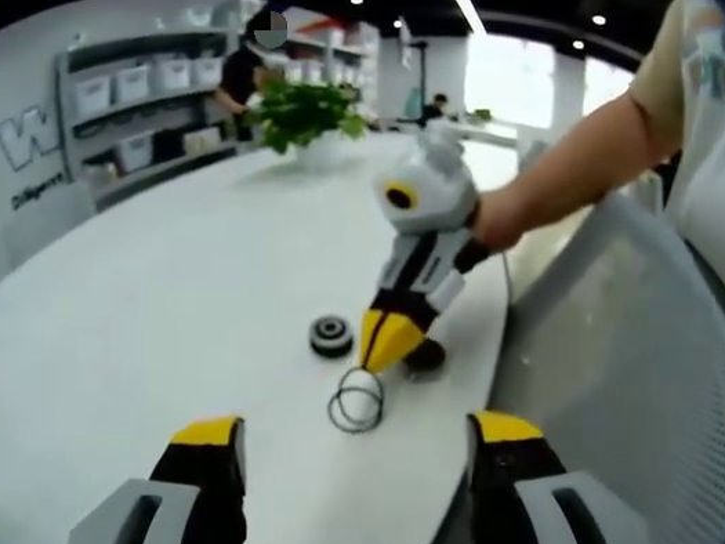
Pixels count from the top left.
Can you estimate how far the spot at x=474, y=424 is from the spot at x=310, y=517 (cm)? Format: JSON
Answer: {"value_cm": 14.2}
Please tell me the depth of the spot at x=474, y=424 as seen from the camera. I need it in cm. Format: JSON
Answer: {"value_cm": 9.5}
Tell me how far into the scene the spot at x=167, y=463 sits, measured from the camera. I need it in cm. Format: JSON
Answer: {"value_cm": 6.1}
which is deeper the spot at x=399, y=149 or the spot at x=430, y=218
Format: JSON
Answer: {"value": "spot at x=399, y=149"}
